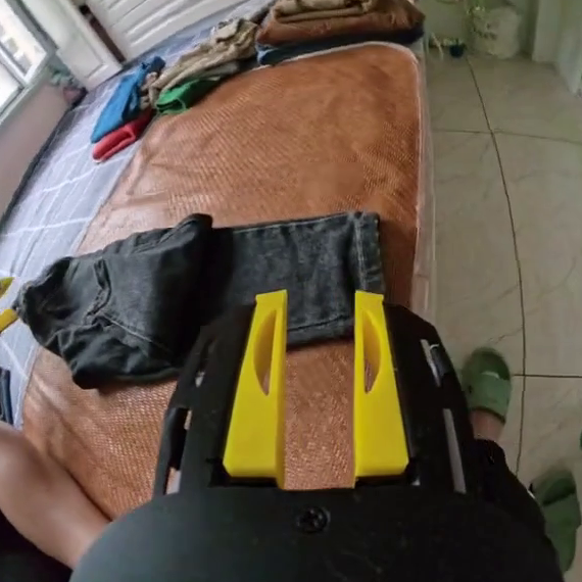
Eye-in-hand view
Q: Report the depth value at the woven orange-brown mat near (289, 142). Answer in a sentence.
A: I'd estimate 17.3in.
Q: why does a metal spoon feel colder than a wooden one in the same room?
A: metal conducts heat away from your hand faster than wood does.
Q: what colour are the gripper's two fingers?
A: bright yellow
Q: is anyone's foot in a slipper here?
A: yes, on the right
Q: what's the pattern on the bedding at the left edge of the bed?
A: it has pale lines crossing over a grey-blue background.
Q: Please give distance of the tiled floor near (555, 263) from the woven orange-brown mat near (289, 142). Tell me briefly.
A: Close to 34.7in.
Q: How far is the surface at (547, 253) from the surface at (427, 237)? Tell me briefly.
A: Estimated: 30.4in.
